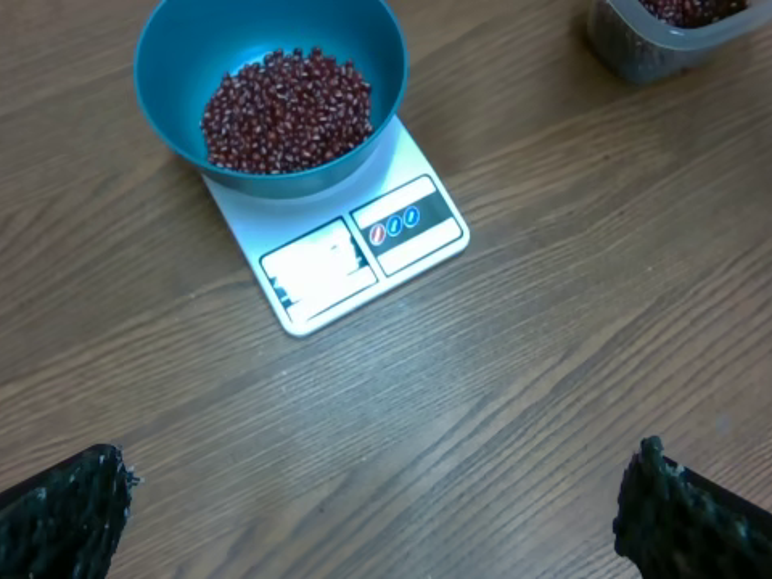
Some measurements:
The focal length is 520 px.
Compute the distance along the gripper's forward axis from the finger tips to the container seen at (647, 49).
~14.7 inches
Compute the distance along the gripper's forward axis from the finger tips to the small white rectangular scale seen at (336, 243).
~11.0 inches
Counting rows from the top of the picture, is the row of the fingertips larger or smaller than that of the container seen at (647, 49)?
larger
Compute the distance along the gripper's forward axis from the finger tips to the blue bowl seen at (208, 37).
~13.2 inches
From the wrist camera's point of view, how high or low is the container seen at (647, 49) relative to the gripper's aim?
2.5 inches up
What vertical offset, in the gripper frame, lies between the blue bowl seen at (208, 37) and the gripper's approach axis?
2.8 inches up
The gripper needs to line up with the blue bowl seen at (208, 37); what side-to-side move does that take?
4.9 inches to the left
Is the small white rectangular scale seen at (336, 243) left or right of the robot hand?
left
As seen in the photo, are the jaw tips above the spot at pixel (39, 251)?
no
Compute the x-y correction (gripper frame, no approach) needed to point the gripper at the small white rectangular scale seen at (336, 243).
1.3 inches to the left, 2.5 inches down
